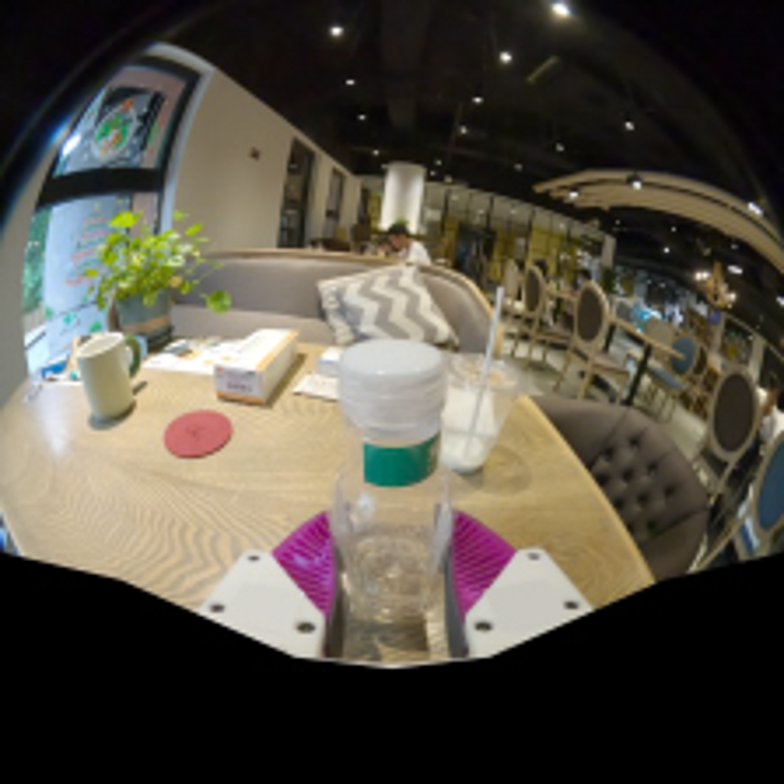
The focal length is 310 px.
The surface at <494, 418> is 7.1 cm above the table.
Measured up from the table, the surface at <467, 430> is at 5.3 cm.
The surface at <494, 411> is 7.8 cm above the table.
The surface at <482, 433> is 5.3 cm above the table.
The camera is 21.3 cm above the table.
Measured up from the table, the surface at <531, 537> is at 0.0 cm.
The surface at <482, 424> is 6.2 cm above the table.
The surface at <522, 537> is 0.0 cm above the table.
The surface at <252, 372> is 4.6 cm above the table.
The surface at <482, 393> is 9.6 cm above the table.
